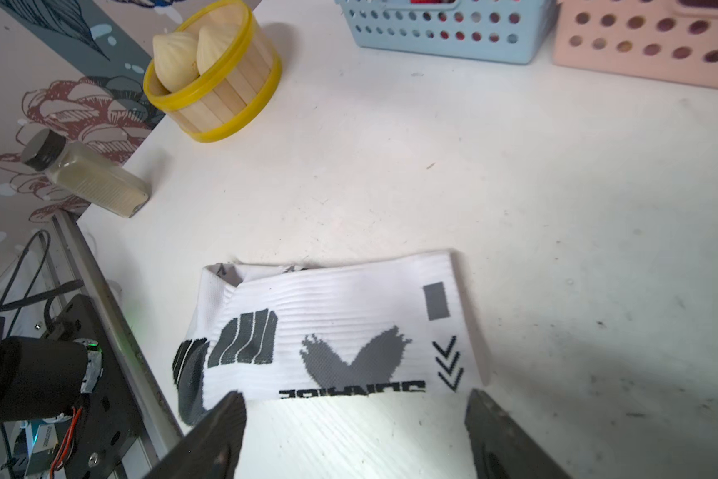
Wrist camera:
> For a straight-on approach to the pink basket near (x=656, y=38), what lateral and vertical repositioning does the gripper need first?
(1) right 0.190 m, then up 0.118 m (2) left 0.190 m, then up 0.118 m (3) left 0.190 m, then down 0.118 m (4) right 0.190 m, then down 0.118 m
1
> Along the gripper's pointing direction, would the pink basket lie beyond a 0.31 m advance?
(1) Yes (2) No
2
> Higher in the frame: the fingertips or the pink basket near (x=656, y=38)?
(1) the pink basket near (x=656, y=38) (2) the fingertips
1
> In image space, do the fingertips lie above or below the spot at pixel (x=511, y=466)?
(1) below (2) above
2
